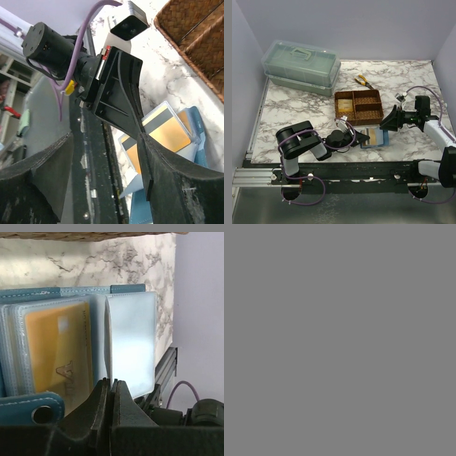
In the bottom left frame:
Q: Check which of the gold credit card at (59, 354) and the surface at (90, 398) is farther from the camera.
A: the gold credit card at (59, 354)
Q: Tell me if the surface at (78, 389) is farther away than the surface at (119, 432). Return a boolean.
A: true
Q: Taking the surface at (32, 304) as the closer one, how much farther is the surface at (222, 353)? Roughly is fine. Say it as you would aloud.
A: four hundred eighty-six millimetres
Q: Please tell me whether the surface at (221, 406) or the surface at (219, 398) is farther from the camera.
A: the surface at (219, 398)
Q: Distance, the gold credit card at (59, 354) to the surface at (219, 398)? Roughly is fine. Say it as you would aloud.
A: six hundred twenty-four millimetres
